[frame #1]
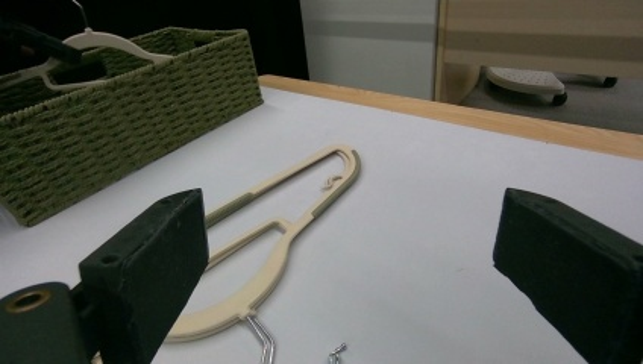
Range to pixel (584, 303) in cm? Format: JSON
{"answer_cm": 6.9}
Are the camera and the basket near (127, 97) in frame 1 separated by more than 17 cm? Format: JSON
{"answer": true}
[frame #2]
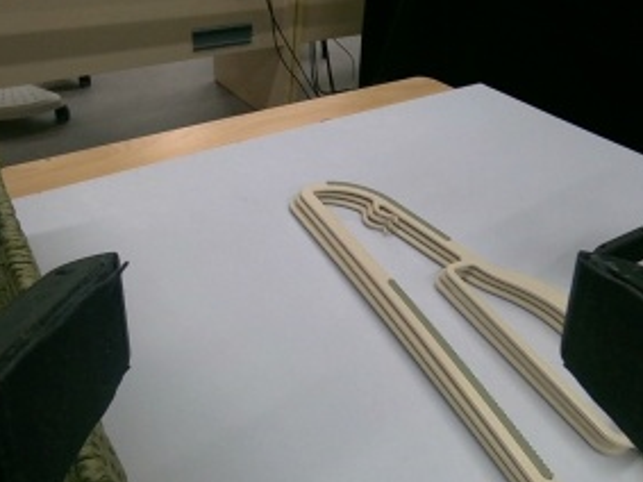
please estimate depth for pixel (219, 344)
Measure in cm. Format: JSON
{"answer_cm": 30.5}
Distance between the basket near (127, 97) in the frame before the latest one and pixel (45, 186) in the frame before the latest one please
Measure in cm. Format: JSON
{"answer_cm": 13.9}
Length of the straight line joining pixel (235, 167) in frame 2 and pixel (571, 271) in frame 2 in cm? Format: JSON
{"answer_cm": 30.6}
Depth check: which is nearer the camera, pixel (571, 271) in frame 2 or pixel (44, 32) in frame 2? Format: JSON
{"answer": "pixel (571, 271) in frame 2"}
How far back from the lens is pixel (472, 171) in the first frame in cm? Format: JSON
{"answer_cm": 34.6}
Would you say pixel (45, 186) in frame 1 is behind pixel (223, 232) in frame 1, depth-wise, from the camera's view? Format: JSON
{"answer": true}
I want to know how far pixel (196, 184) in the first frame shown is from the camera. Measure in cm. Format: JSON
{"answer_cm": 40.2}
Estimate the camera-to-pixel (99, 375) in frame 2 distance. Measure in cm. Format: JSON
{"answer_cm": 7.9}
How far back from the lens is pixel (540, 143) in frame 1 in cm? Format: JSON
{"answer_cm": 36.8}
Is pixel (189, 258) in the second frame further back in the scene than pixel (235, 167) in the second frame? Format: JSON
{"answer": false}
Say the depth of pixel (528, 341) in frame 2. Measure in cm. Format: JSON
{"answer_cm": 33.6}
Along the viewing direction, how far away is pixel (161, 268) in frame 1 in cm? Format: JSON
{"answer_cm": 7.1}
